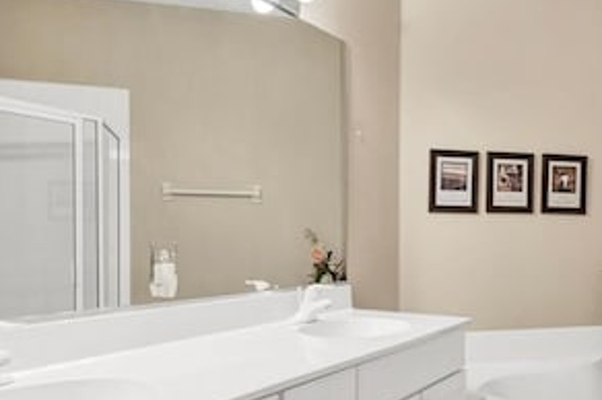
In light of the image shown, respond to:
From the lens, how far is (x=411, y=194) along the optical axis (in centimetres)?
287

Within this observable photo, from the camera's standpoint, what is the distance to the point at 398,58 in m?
2.90

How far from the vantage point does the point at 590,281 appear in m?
2.95

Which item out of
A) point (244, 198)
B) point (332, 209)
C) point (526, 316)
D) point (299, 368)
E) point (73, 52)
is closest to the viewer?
point (299, 368)

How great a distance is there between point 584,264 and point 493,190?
0.60m

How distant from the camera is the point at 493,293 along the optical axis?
2881 mm

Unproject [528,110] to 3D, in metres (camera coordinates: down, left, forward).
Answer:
(-0.43, -1.11, 2.96)

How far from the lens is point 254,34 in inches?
85.1

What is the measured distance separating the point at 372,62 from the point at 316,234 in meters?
0.84

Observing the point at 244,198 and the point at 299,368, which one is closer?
the point at 299,368

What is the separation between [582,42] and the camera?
301 centimetres

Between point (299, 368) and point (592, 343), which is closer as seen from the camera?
point (299, 368)

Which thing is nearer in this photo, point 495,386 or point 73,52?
point 73,52

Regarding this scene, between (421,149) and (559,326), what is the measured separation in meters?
1.10

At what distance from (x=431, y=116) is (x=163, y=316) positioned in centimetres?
168

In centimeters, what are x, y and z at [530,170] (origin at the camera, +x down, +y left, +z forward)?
(-14, -112, 295)

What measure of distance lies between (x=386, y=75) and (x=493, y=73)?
1.82 feet

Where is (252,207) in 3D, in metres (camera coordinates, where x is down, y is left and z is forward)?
(0.03, 0.15, 2.10)

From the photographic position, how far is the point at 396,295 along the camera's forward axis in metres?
2.82

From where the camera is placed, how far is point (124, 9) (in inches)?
69.2

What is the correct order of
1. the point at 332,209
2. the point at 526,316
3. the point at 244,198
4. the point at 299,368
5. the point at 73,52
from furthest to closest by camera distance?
the point at 526,316 > the point at 332,209 > the point at 244,198 > the point at 73,52 > the point at 299,368

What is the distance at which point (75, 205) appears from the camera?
5.23 ft

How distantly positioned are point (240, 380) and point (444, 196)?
1.84 meters
